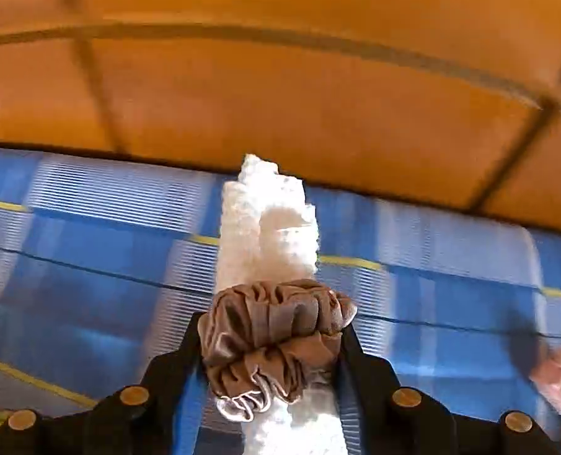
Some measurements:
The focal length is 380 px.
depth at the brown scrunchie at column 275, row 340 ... 4.2 inches
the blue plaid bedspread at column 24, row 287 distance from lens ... 11.3 inches
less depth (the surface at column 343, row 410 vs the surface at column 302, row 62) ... the surface at column 343, row 410
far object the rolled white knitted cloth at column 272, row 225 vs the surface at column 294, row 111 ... the surface at column 294, row 111
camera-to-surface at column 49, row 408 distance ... 9.4 inches
